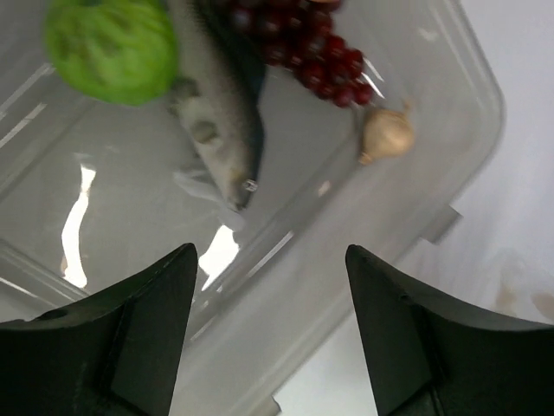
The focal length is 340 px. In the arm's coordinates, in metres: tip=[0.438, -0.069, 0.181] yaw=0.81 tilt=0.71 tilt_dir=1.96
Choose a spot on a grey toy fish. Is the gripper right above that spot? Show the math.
Grey toy fish: at (216, 112)
Going straight down, the gripper lands at: (216, 194)
Error right in the image ~ -0.003 m
Error up in the image ~ 0.067 m
Image right, in the arm's axes = (cos(yaw), sin(yaw)) = (cos(0.81), sin(0.81)) = (0.689, 0.724)
Image up, in the arm's axes = (-sin(yaw), cos(yaw)) = (-0.724, 0.689)
Move = error right * image right + error up * image up = -0.003 * (0.689, 0.724) + 0.067 * (-0.724, 0.689) = (-0.051, 0.044) m
Target = tip + move = (0.438, -0.069) + (-0.051, 0.044) = (0.387, -0.025) m
Length of the move = sqrt((-0.051)**2 + 0.044**2) = 0.067 m
Lined up (within 0.02 m)? 0.067 >= 0.02, so no
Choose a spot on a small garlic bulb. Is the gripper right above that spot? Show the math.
Small garlic bulb: at (387, 134)
Going straight down, the gripper lands at: (216, 194)
Error right in the image ~ 0.147 m
Error up in the image ~ 0.052 m
Image right, in the arm's axes = (cos(yaw), sin(yaw)) = (cos(0.81), sin(0.81)) = (0.689, 0.724)
Image up, in the arm's axes = (-sin(yaw), cos(yaw)) = (-0.724, 0.689)
Move = error right * image right + error up * image up = 0.147 * (0.689, 0.724) + 0.052 * (-0.724, 0.689) = (0.064, 0.142) m
Target = tip + move = (0.438, -0.069) + (0.064, 0.142) = (0.502, 0.073) m
Length of the move = sqrt(0.064**2 + 0.142**2) = 0.156 m
Lined up (within 0.02 m)? 0.156 >= 0.02, so no
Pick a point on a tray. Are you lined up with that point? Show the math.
Tray: at (471, 165)
Going straight down, the gripper lands at: (216, 194)
Error right in the image ~ 0.199 m
Error up in the image ~ 0.029 m
Image right, in the arm's axes = (cos(yaw), sin(yaw)) = (cos(0.81), sin(0.81)) = (0.689, 0.724)
Image up, in the arm's axes = (-sin(yaw), cos(yaw)) = (-0.724, 0.689)
Move = error right * image right + error up * image up = 0.199 * (0.689, 0.724) + 0.029 * (-0.724, 0.689) = (0.116, 0.164) m
Target = tip + move = (0.438, -0.069) + (0.116, 0.164) = (0.554, 0.095) m
Length of the move = sqrt(0.116**2 + 0.164**2) = 0.201 m
Lined up (within 0.02 m)? 0.201 >= 0.02, so no
